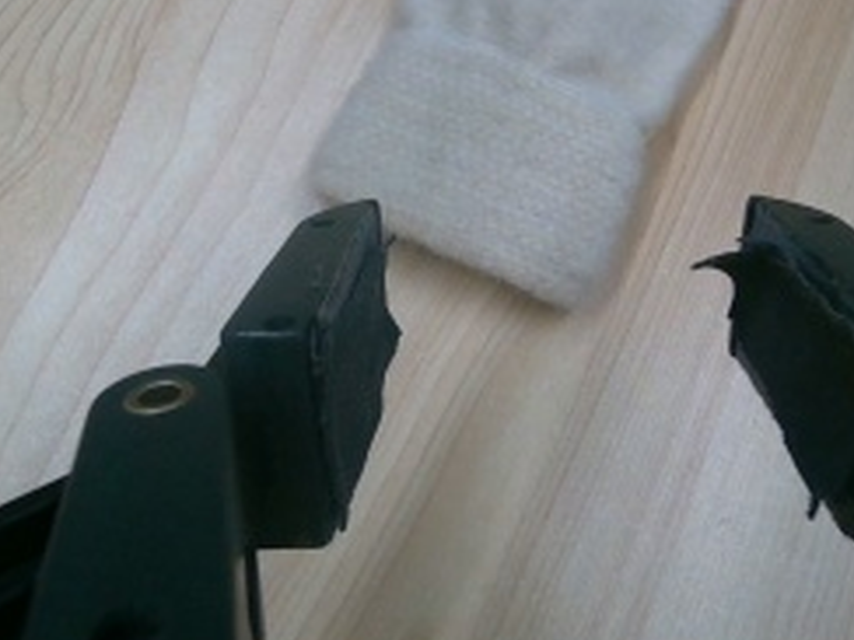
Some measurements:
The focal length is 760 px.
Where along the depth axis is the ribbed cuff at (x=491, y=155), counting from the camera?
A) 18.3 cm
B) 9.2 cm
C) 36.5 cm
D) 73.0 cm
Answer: A) 18.3 cm
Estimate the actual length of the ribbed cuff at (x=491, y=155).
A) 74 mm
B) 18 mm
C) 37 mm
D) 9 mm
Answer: A) 74 mm
